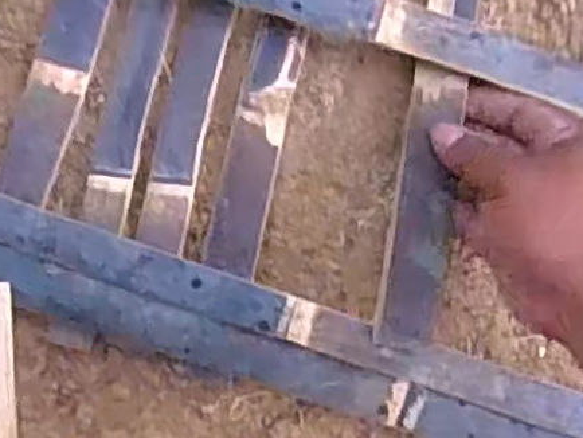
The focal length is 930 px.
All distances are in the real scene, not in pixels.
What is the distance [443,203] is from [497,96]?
0.064 metres

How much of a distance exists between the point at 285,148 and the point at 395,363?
0.432 feet

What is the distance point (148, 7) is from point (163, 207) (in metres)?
0.110

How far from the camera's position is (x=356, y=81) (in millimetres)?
526

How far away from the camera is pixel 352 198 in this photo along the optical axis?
1.729 feet

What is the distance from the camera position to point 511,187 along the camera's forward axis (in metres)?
0.446

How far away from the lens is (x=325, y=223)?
52.5 centimetres

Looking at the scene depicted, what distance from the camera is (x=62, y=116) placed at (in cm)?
50.1

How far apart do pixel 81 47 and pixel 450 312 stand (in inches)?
10.00

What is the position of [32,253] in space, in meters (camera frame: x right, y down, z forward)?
(-0.133, 0.018, 0.470)

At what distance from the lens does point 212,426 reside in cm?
52.0

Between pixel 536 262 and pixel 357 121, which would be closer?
pixel 536 262

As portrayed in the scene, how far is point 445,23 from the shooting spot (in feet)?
1.620

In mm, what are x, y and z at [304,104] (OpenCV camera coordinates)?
(7, -64, 522)

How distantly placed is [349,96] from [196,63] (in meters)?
0.088

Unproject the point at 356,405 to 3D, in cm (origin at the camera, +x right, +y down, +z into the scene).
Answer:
(3.4, 9.8, 49.5)

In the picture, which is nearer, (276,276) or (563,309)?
(563,309)

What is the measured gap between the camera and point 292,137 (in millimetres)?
523

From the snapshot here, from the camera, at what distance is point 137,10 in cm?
50.4

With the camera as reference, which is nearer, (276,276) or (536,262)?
(536,262)
